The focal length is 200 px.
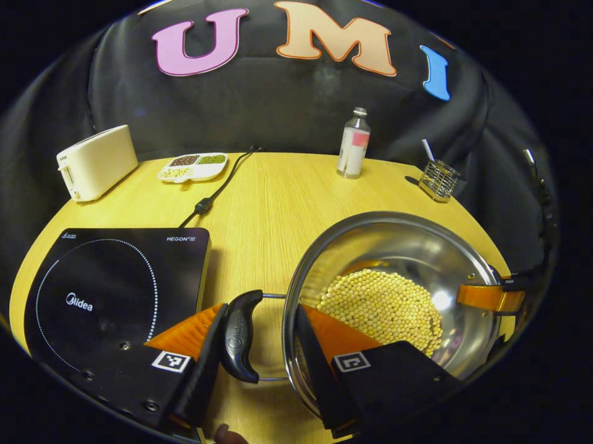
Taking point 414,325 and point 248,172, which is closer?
point 414,325

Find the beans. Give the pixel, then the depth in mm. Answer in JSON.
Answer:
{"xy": [380, 306], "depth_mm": 178}

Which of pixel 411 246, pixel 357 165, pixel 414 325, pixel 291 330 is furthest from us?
pixel 357 165

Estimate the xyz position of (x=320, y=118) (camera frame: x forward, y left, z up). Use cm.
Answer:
(47.6, -8.0, 32.5)

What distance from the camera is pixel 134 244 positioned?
0.15 meters

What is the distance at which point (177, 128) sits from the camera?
0.46 meters

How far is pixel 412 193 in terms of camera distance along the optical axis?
1.359 feet

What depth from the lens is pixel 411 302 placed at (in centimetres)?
18.4

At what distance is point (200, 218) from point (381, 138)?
1.883ft

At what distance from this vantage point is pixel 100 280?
106mm

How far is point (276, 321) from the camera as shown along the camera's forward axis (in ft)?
0.54

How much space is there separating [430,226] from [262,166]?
37.6cm

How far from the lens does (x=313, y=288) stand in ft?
0.53

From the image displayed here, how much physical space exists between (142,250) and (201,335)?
126 millimetres

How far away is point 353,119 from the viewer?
1.156 ft

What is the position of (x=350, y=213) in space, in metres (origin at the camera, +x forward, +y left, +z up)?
(0.322, -0.091, 0.017)

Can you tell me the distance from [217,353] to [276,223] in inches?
8.69

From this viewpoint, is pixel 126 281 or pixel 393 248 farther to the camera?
pixel 393 248
